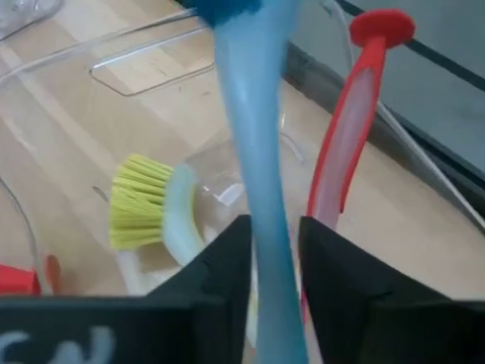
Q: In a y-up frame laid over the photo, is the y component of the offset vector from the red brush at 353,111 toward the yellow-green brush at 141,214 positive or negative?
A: negative
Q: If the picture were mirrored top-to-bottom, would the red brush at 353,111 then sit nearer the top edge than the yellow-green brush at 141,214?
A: no
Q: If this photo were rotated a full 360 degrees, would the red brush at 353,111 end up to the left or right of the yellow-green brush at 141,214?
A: right
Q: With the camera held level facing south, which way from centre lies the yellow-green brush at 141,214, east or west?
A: east
